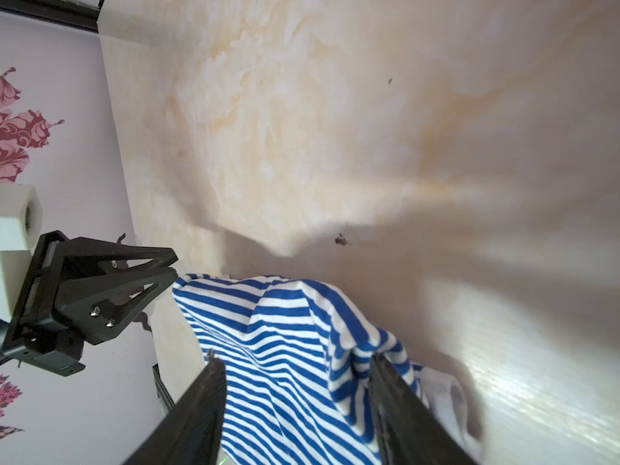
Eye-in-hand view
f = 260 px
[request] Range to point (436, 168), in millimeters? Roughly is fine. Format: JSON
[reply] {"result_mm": 106}
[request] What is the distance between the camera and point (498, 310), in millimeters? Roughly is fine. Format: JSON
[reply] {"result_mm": 102}
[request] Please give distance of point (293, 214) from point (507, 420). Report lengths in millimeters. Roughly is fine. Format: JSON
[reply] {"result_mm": 135}
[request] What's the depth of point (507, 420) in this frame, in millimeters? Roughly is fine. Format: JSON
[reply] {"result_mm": 109}
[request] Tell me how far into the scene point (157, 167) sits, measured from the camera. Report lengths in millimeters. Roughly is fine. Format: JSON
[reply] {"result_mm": 345}
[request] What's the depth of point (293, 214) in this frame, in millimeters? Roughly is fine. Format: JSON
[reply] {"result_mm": 171}
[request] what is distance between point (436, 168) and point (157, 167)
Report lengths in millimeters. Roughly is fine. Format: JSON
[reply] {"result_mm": 359}
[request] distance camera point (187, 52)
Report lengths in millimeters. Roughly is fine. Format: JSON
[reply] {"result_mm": 226}
